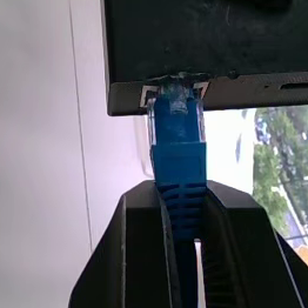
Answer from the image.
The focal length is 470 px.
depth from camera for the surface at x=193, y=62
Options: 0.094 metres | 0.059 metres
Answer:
0.094 metres
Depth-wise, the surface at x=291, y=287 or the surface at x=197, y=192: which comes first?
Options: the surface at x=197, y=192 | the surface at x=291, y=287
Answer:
the surface at x=291, y=287
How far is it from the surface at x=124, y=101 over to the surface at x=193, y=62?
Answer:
0.017 metres
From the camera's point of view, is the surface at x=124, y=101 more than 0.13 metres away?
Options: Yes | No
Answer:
No
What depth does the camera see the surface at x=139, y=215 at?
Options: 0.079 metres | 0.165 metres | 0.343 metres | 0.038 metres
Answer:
0.079 metres
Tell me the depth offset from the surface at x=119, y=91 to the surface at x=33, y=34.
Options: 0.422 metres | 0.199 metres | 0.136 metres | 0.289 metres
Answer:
0.199 metres
